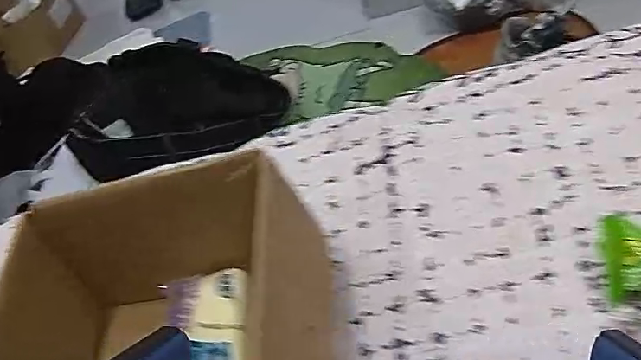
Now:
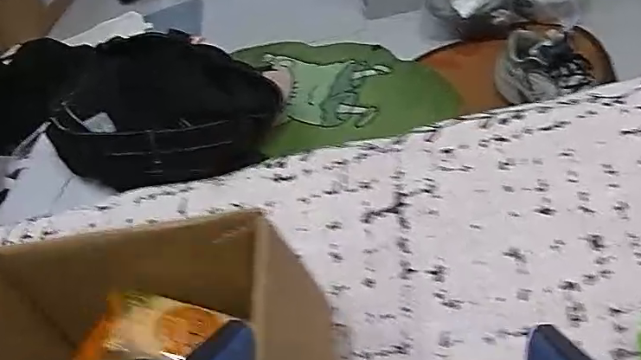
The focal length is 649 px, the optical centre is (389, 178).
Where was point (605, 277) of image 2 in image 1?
[570, 201]
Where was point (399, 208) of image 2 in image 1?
[387, 159]
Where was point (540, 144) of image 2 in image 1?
[511, 96]
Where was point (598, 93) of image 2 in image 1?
[563, 50]
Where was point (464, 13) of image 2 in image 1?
[459, 5]
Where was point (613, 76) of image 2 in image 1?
hidden
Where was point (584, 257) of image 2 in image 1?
[551, 186]
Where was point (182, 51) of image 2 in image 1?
[192, 59]
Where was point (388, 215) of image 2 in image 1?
[378, 166]
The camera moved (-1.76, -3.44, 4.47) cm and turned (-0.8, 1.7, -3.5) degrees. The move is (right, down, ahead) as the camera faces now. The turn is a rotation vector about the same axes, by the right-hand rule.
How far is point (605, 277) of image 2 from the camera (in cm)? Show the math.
In image 1: (570, 201)
Lens distortion: too large to triangulate
Depth ≈ 30.1 cm
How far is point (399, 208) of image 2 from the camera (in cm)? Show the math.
In image 1: (387, 159)
Lens distortion: small
Corrected for the turn = (387, 159) rotated by (0.8, -1.7, 3.5) degrees = (369, 149)
Parallax in y = 149 − 208 = -59 px
Pixels from centre = 149 − 178 = -29 px
Depth = (focal length × move down − pixels from centre × move ahead) / parallax = (649 × (-3.44) − (-29) × 4.47) / (-59) = (-2232.56 − (-129.63)) / (-59) = -2102.93 / (-59) = 35.6 cm
